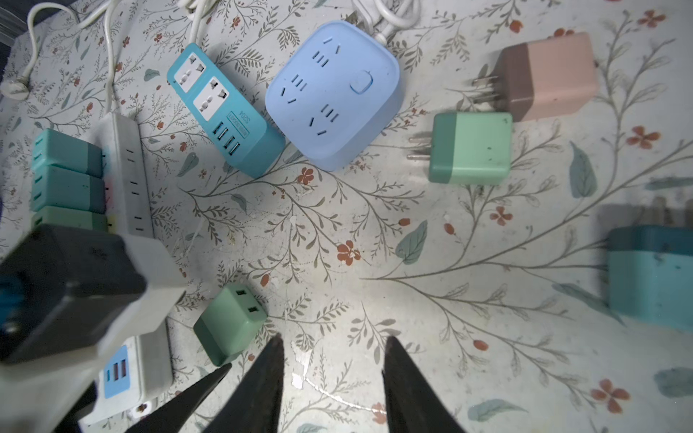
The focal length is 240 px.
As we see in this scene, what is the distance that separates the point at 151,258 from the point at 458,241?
17.7 cm

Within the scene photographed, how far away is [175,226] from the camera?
265 millimetres

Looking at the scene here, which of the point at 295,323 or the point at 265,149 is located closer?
the point at 295,323

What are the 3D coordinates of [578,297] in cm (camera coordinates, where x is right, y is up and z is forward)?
(14.4, -4.8, 14.3)

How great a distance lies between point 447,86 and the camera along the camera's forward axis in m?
0.192

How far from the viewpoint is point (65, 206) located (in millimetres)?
233

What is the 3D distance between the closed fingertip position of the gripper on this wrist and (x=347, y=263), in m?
0.101

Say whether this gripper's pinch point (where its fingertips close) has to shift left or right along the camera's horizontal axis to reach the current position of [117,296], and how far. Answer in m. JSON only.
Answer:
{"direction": "left", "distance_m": 0.073}

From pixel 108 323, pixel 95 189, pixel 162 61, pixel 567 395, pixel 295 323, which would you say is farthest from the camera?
pixel 162 61

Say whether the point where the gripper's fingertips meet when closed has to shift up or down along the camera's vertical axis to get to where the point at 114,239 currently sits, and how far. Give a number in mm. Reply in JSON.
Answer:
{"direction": "up", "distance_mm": 40}

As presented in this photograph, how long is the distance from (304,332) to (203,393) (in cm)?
7.4

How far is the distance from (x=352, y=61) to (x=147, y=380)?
0.998ft

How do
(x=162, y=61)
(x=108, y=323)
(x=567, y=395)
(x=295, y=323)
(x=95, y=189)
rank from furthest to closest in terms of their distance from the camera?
(x=162, y=61) → (x=95, y=189) → (x=295, y=323) → (x=567, y=395) → (x=108, y=323)

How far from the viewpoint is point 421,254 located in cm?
17.7

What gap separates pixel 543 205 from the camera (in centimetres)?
15.7

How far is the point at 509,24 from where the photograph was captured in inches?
7.26

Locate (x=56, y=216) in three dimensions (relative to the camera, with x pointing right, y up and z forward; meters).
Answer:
(-0.254, -0.005, 0.222)

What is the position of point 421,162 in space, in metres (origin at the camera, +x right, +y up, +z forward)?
(0.068, 0.035, 0.189)

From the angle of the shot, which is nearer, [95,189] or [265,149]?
[265,149]

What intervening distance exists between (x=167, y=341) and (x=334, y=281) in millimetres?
184

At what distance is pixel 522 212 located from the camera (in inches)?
6.31

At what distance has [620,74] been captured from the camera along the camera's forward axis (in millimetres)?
155

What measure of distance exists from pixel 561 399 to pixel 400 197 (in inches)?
5.66

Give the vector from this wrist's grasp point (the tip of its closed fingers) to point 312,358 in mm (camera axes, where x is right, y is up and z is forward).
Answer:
(-16, -58, 96)

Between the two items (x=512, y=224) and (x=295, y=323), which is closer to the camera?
(x=512, y=224)

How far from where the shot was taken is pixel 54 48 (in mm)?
451

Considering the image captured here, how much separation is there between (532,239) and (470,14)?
172 millimetres
